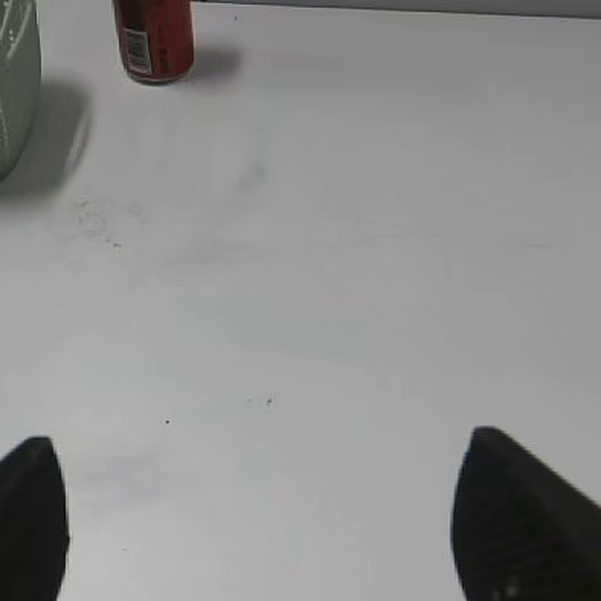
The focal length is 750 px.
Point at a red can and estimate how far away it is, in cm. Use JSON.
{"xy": [154, 29], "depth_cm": 52.5}
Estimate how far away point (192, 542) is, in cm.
33.3
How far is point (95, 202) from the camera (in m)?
0.482
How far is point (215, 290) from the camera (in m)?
0.433
